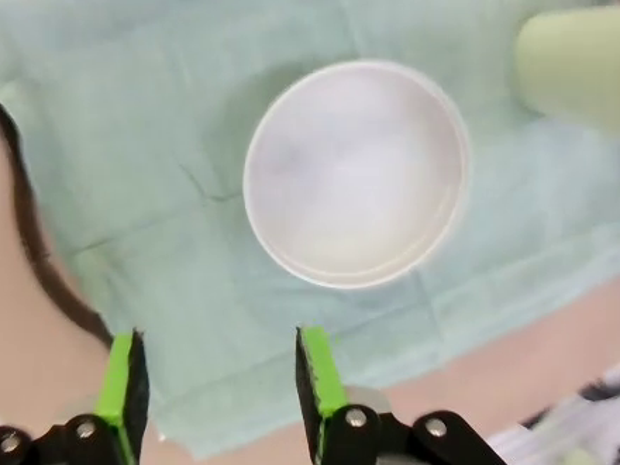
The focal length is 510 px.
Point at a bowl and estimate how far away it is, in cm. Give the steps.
Pixel: (357, 174)
Opposite edges: (356, 61), (356, 289)
Size in the image = 289 - 61 = 228 px
True size: about 12.3 cm
Distance from the camera = focal length * true size / size in the image = 510 * 12.3 / 228 = 27.5 cm
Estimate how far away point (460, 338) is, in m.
0.357
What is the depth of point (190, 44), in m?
0.260
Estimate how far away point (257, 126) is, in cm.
27.9
